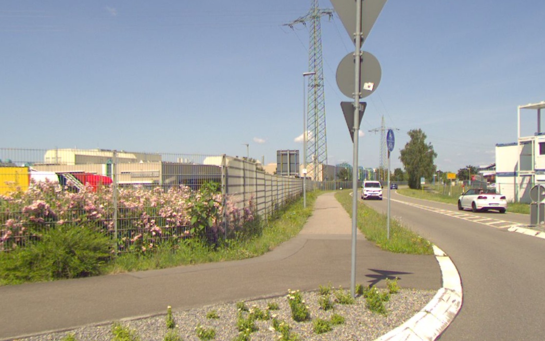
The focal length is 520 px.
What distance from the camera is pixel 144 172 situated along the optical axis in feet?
32.0

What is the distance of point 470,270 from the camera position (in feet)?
30.7

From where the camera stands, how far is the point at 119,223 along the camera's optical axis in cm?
957

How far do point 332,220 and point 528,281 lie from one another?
14759 mm

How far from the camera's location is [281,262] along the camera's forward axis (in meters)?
9.70

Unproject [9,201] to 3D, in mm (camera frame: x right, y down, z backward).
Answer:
(-4484, 506, -8513)

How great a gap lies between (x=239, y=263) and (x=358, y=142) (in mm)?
3777

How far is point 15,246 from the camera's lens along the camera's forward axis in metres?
8.12

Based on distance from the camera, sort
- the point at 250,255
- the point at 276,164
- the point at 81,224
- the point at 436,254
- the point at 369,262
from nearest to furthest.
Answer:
the point at 81,224
the point at 369,262
the point at 250,255
the point at 436,254
the point at 276,164

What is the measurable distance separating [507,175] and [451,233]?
38.3 m

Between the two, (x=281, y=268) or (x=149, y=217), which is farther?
(x=149, y=217)

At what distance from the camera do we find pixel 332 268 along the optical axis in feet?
30.1

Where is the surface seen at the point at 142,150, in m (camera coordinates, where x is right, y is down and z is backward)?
(-2.48, -0.37, -9.69)

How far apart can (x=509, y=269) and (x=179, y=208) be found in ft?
20.7

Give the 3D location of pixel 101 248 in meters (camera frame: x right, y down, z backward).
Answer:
(-2.91, 1.27, -8.56)

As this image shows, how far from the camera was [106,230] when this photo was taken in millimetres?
9351

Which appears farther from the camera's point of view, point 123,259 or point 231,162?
point 231,162

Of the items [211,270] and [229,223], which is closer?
[211,270]

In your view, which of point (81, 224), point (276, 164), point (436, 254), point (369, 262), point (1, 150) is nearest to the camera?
point (1, 150)

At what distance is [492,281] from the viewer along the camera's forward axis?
837 cm

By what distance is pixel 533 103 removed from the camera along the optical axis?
149 ft

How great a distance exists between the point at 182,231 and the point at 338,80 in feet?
16.7

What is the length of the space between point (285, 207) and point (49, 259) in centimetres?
1945
